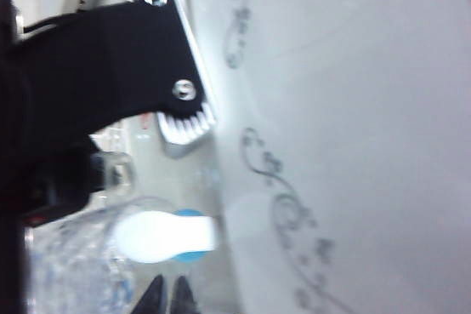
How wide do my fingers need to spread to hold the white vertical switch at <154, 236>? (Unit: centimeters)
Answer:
2.0 cm
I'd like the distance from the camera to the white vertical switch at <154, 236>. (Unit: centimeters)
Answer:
15.8 cm
